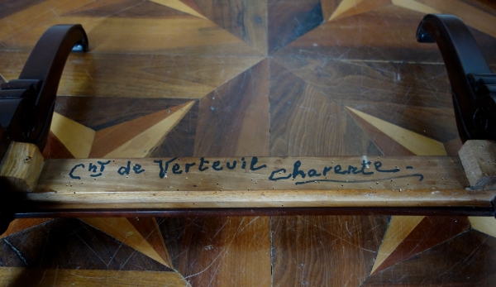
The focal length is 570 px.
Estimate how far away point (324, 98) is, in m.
0.854
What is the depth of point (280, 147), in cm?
80.5
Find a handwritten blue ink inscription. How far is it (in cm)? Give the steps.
Position in the image: (255, 164)
Edge pixels: (71, 169), (423, 176)
Span in pixels = sqrt((423 - 71)**2 + (176 - 169)**2) = 352 px
Actual span ~ 40.0 cm
Distance = focal length * actual span / span in pixels = 570 * 40.0 / 352 = 64.8 cm
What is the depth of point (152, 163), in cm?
64.9
